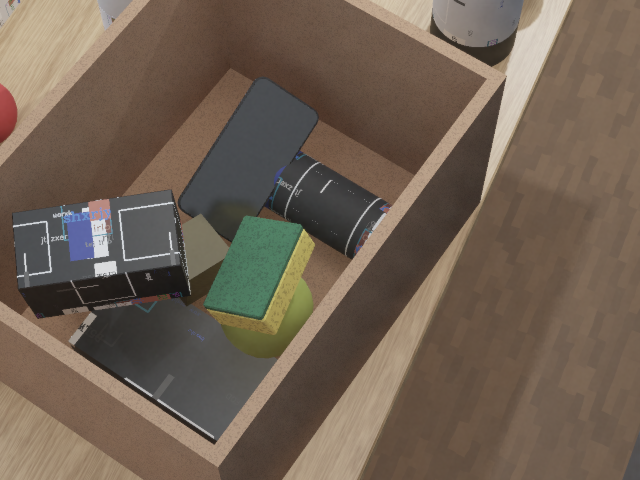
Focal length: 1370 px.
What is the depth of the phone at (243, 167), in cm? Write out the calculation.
Real span ≈ 13.9 cm
Edges: (208, 222), (290, 94)
Span in the image = √((290 − 208)² + (222 − 94)²) = 152 px
Distance from the camera = focal length × real span / span in the image = 1370 × 13.9 / 152 = 125.3 cm
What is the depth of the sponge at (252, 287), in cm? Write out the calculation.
Real span ≈ 9.4 cm
Edges: (236, 326), (282, 221)
Span in the image = √((282 − 236)² + (326 − 221)²) = 115 px
Distance from the camera = focal length × real span / span in the image = 1370 × 9.4 / 115 = 112.0 cm
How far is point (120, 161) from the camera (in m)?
1.27
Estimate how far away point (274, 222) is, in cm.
113.2
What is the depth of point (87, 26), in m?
1.41
